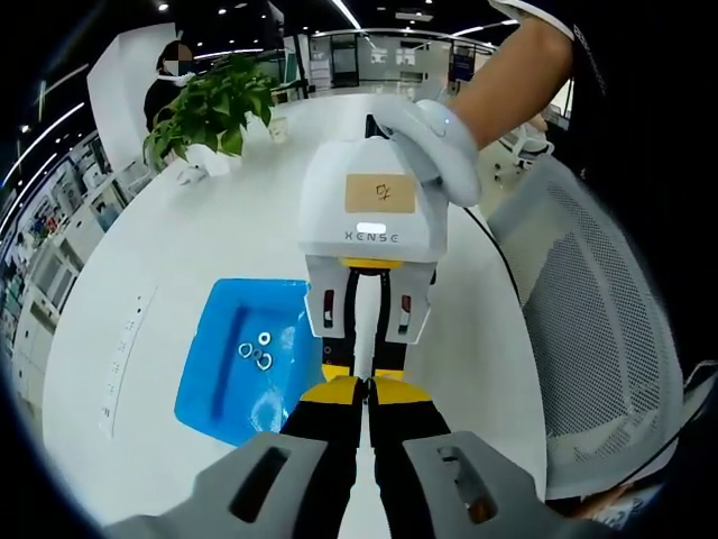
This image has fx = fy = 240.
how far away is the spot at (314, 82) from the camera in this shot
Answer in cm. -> 485.9 centimeters.
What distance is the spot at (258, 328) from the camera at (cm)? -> 25.4 centimeters.
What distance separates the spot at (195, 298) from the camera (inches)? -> 11.2 inches.
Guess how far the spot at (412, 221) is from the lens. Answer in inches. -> 3.3 inches.
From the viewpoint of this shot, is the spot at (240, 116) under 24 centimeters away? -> No.
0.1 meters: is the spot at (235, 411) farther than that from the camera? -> Yes.
